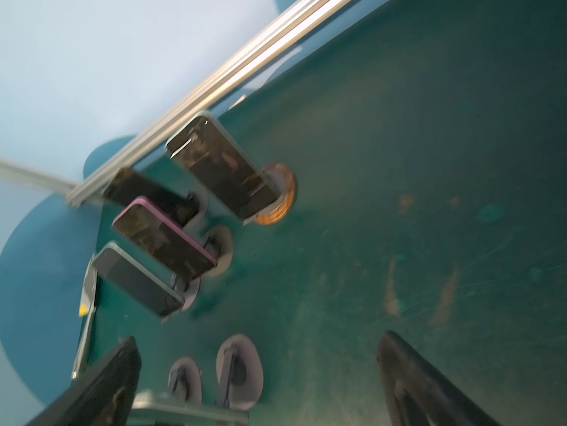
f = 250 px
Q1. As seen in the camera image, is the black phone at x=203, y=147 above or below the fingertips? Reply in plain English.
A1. The black phone at x=203, y=147 appears above the fingertips in the camera image.

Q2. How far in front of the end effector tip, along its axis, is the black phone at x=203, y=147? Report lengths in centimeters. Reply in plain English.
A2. The gripper's remaining advance to be level with the black phone at x=203, y=147 is 22.9 centimeters.

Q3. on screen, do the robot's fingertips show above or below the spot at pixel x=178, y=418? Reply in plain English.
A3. The robot's fingertips appear above the spot at pixel x=178, y=418 in the picture.

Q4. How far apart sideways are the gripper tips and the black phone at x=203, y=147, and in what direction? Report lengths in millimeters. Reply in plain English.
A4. The left/right displacement of the black phone at x=203, y=147 relative to the tool tip is 55 millimeters to the left.

